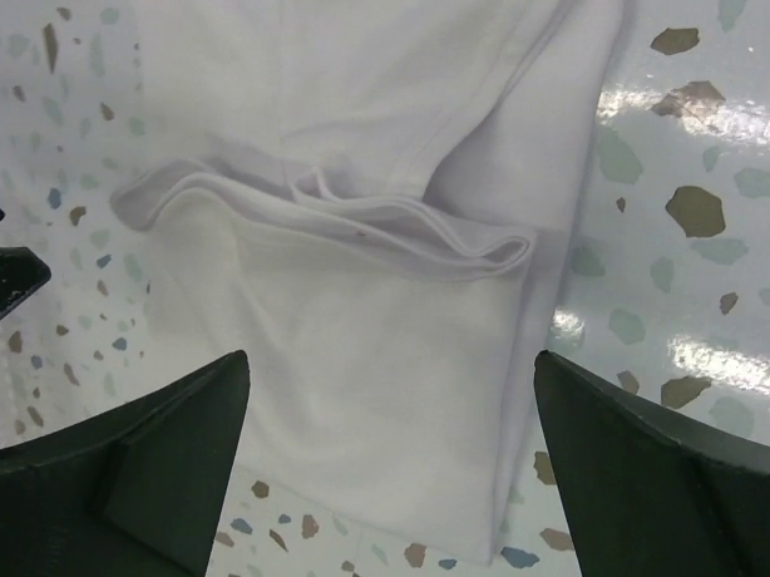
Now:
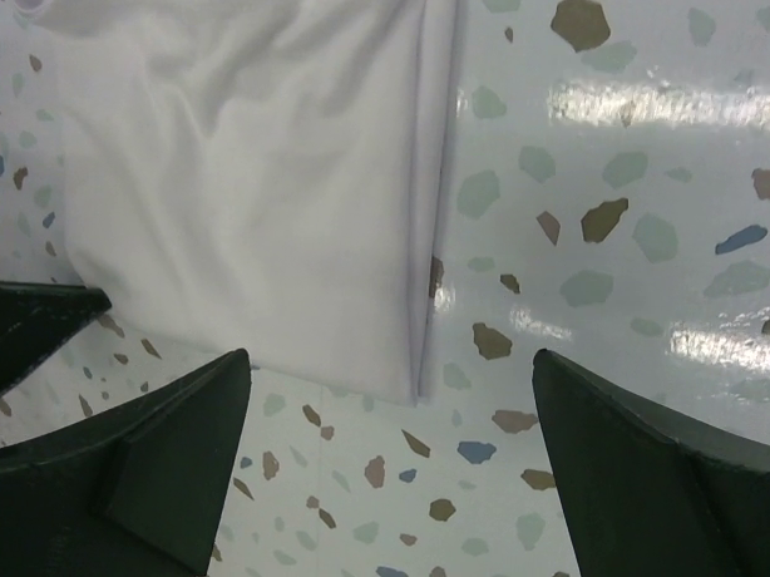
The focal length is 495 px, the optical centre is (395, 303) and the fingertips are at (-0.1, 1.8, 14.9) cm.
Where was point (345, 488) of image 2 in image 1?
[383, 561]
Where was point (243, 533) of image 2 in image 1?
out of view
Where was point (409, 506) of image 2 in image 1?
out of view
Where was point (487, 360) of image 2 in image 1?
[544, 485]
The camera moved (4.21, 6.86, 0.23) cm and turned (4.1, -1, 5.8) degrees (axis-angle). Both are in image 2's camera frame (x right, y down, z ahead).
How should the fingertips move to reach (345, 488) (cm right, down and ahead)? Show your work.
Match in image 1: (383, 561)
Lens distortion: small
With the camera's turn undone = (383, 561) rotated by (-4.1, 1, -5.8) degrees = (420, 607)
Shift in y = 607 - 488 = 119 px
Pixels from centre = 607 - 303 = 304 px
Depth = (focal length * move down - pixels from centre * move ahead) / shift = (495 * 6.86 - 304 * 0.23) / 119 = (3395.7 - 69.92) / 119 = 3325.78 / 119 = 27.9 cm
Right of the camera = (x - centre x) * depth / focal length = (345 - 395) * 27.9 / 495 = -2.8 cm
Down from the camera = (y - centre y) * depth / focal length = (488 - 303) * 27.9 / 495 = 10.4 cm
Offset = (right, down, depth) - fingertips = (-2.8, 10.4, 27.9) - (-0.1, 1.8, 14.9) = (-2.7, 8.6, 13.0) cm
Between the fingers? no
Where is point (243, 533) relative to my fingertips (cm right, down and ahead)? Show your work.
Match in image 1: out of view, so can't triangulate
Estimated depth ≈ 32.2 cm
Right of the camera = (x - centre x) * depth / focal length = (243 - 395) * 32.2 / 495 = -9.9 cm
Down from the camera = (y - centre y) * depth / focal length = (533 - 303) * 32.2 / 495 = 15.0 cm
Offset = (right, down, depth) - fingertips = (-9.9, 15.0, 32.2) - (-0.1, 1.8, 14.9) = (-9.8, 13.2, 17.3) cm
Between the fingers? no
